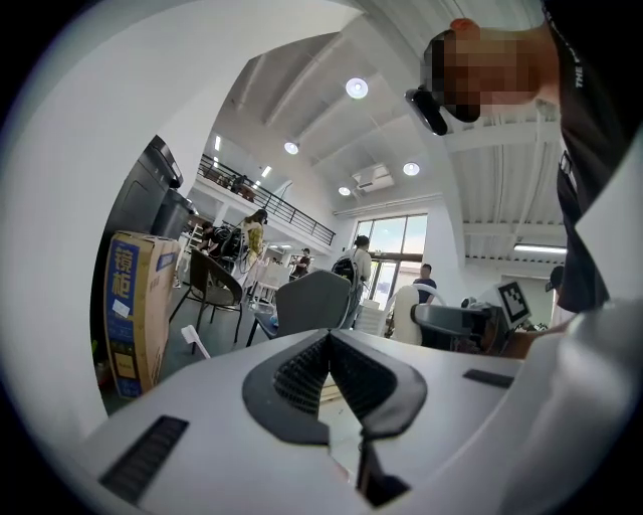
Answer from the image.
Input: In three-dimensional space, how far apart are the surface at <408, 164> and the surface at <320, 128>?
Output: 3.01 metres
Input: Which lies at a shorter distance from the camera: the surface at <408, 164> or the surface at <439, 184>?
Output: The surface at <439, 184>
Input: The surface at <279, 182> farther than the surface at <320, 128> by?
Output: 1.54 metres
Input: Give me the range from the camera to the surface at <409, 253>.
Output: 4.94 metres
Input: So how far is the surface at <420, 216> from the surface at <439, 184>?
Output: 4.10 metres
